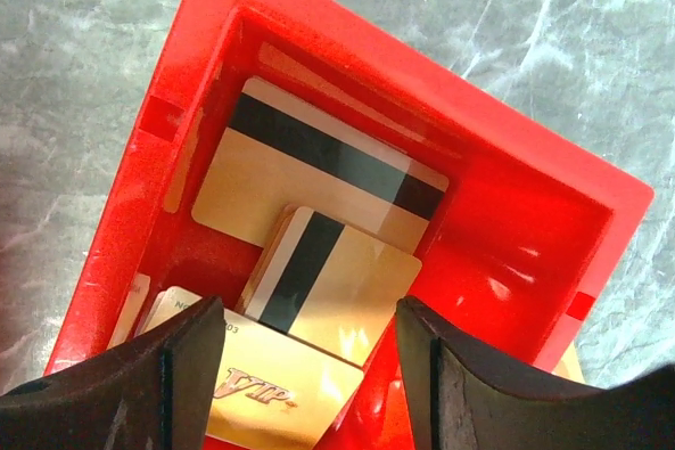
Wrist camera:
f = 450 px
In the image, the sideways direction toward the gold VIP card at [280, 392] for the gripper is left.
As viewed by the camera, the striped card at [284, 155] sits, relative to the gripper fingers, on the left.
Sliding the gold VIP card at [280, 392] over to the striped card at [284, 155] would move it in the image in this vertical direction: up.
